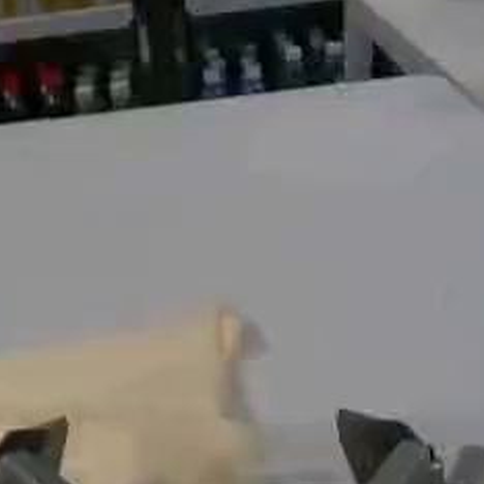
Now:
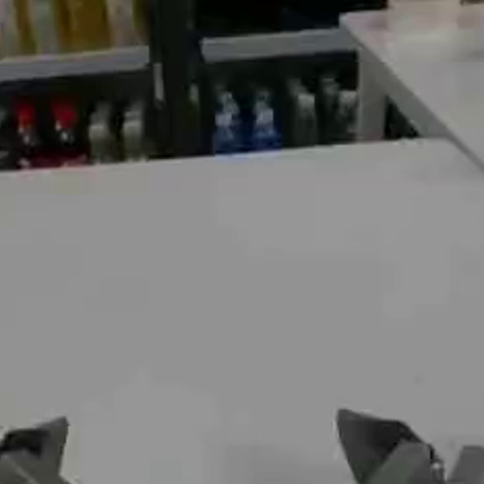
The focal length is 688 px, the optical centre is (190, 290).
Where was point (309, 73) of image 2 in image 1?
[294, 25]
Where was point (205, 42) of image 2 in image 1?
out of view
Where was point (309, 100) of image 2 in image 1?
[296, 52]
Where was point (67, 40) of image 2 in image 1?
[49, 0]
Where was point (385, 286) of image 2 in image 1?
[382, 214]
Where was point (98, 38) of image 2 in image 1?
out of view
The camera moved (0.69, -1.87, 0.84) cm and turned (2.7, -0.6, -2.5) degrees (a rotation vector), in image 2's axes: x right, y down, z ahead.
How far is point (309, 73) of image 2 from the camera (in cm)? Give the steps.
Match in image 1: (294, 25)
Lens distortion: small
Corrected for the turn = (294, 25) rotated by (-2.7, 0.6, 2.5) degrees = (310, 66)
Shift in y = 66 - 73 = -7 px, too small to triangulate
Estimated depth: about 144.8 cm
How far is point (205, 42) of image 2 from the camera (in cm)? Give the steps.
Match in image 1: out of view, so can't triangulate
Estimated depth: about 122.4 cm
